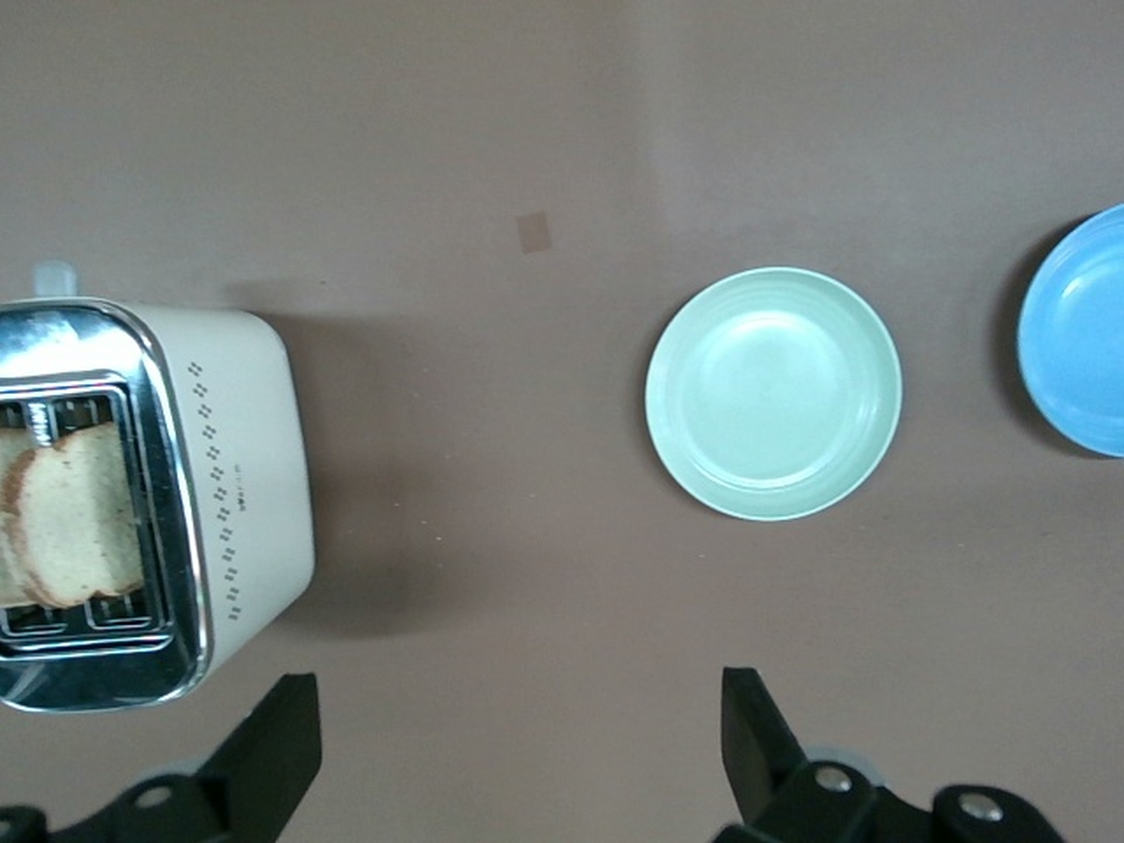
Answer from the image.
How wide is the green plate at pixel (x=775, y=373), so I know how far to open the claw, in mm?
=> Roughly 201mm.
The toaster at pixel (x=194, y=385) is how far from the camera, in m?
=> Roughly 0.414m.
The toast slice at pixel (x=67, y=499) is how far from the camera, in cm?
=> Roughly 38.2cm.
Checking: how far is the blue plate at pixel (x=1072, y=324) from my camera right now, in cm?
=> Roughly 53.4cm.
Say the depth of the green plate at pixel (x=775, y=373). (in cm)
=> Roughly 54.7cm.
